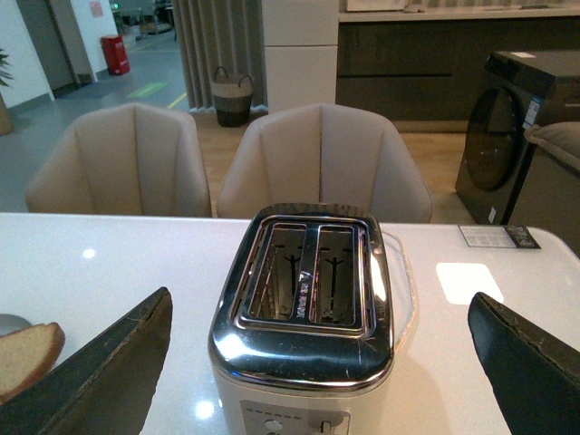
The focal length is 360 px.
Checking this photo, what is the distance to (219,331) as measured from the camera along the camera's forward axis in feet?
0.988

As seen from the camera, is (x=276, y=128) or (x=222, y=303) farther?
(x=276, y=128)

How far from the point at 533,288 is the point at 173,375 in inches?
23.34

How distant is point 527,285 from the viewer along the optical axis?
0.617m

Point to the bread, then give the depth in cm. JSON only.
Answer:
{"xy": [26, 355], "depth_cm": 41.1}

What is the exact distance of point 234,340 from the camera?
0.955 ft

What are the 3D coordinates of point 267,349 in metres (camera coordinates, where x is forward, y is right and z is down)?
(0.282, -0.018, 0.100)

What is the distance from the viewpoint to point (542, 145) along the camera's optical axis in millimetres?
1499

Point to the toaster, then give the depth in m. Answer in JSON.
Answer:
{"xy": [308, 362], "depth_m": 0.273}

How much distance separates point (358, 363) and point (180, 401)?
28.4cm

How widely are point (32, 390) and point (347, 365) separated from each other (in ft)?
0.783

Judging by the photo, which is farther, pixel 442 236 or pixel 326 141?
pixel 326 141

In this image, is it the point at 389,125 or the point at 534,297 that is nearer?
the point at 534,297

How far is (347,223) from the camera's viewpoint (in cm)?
43.2

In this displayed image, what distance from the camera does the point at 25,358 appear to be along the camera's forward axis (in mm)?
407

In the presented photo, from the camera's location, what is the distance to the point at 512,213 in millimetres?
1802

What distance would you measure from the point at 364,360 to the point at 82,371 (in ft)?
0.790

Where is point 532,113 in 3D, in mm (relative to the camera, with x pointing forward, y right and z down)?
(1611, 1092, -488)

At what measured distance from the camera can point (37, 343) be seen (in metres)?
0.425
